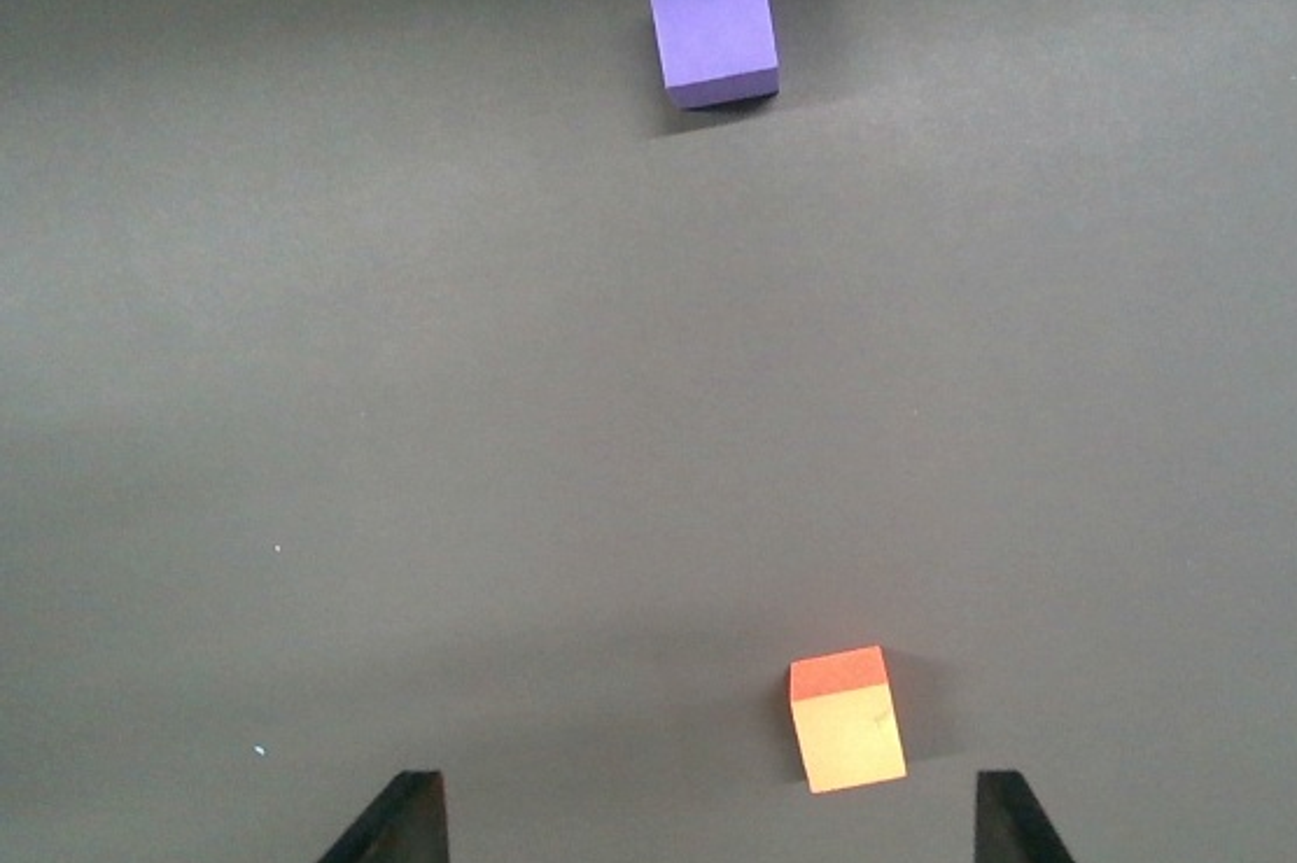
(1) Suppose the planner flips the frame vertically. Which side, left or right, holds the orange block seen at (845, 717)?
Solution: right
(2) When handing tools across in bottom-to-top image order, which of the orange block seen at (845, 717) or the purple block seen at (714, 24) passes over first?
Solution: the orange block
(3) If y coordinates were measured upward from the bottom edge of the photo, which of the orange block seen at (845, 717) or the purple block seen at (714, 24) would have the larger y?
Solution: the purple block
